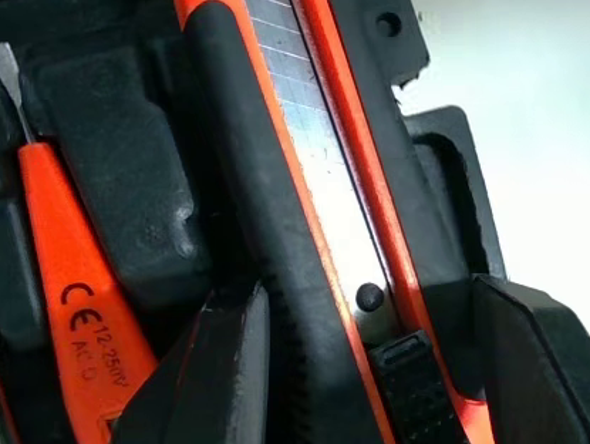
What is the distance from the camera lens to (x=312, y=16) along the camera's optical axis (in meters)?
0.103

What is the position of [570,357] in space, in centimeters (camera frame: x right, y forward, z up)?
(3.4, 6.7, -1.7)

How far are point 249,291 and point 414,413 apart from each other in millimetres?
35

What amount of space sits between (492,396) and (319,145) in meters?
0.053

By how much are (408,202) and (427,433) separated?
0.132 feet

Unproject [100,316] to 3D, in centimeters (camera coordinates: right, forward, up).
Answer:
(-3.4, 9.8, -1.6)

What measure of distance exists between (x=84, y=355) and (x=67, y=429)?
18 mm

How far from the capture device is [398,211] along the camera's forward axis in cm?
10.0

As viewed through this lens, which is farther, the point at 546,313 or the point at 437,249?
the point at 437,249

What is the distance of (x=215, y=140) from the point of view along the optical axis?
102 millimetres

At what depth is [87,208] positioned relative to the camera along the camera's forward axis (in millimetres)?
100

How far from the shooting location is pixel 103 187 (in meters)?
0.099

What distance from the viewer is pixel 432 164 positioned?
0.124 metres

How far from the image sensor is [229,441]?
6.2 centimetres

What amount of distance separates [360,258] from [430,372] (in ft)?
0.076

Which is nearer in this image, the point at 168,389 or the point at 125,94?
the point at 168,389

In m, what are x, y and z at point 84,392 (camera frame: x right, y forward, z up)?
(-0.036, 0.096, -0.029)

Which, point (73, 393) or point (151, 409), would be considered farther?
point (73, 393)

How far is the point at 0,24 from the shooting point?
119mm

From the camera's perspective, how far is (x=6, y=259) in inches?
3.99

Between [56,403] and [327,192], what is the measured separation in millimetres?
64
